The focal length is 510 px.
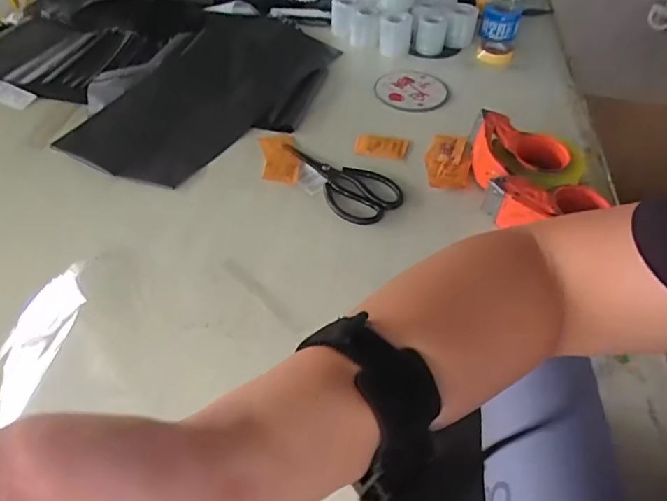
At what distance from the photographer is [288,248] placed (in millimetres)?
689

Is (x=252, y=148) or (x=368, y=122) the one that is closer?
(x=252, y=148)

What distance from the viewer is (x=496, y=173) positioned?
0.74 meters

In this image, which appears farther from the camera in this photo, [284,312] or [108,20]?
[108,20]

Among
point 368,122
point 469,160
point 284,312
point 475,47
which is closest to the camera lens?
point 284,312

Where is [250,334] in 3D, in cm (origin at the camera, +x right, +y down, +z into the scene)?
(-9.7, 9.8, 60.3)

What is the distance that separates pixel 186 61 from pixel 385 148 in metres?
0.42

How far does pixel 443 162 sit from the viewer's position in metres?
0.80

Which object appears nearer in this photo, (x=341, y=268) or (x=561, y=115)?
(x=341, y=268)

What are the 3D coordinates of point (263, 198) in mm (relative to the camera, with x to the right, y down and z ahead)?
(-103, -77, 761)

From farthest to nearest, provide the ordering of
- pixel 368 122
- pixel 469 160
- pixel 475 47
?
pixel 475 47, pixel 368 122, pixel 469 160

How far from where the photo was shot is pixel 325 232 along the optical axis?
0.71 m

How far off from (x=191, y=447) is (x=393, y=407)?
86 mm

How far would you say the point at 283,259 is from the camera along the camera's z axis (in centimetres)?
67.9

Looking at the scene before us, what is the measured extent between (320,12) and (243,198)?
66.9 centimetres

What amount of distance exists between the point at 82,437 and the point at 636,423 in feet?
1.78

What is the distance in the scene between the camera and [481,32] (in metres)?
1.12

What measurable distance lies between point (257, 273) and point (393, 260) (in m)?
0.18

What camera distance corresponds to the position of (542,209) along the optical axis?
653 mm

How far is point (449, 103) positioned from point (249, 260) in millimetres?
535

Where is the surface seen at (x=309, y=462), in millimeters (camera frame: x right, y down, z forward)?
(-9, 82, 200)

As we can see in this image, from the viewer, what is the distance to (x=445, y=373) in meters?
0.24

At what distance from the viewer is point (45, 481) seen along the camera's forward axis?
16.2 cm
